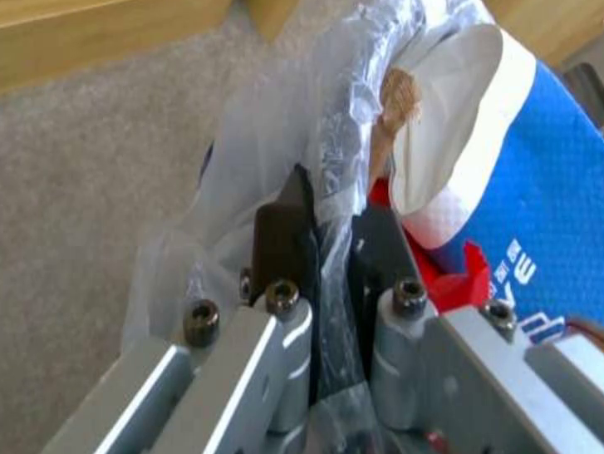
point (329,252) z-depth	11cm.
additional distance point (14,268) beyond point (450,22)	23cm.
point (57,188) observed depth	44cm.
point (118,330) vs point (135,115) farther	Point (135,115).
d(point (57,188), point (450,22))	43cm.
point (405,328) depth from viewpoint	9cm.
